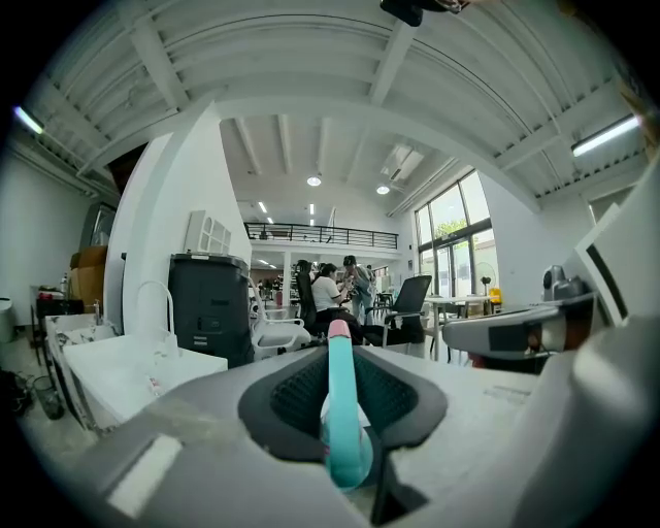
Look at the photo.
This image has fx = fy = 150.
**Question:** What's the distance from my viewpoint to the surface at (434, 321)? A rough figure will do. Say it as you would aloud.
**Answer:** One hundred fifteen centimetres.

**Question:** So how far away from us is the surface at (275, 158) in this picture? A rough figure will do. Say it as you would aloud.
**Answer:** Four hundred ninety-eight centimetres.

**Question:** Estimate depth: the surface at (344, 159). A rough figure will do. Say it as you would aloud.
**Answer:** Four hundred seventy-three centimetres.

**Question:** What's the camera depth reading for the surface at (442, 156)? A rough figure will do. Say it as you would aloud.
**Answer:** Three hundred twenty-three centimetres.

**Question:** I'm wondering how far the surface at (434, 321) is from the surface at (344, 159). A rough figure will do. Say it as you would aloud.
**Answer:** Five hundred fifty-one centimetres.

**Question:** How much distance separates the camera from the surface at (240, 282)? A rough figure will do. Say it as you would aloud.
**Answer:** One hundred five centimetres.

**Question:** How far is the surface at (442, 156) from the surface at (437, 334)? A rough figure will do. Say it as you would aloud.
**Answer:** Four hundred seventy-three centimetres.

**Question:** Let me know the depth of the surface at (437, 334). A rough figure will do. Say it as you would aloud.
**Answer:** One hundred ten centimetres.

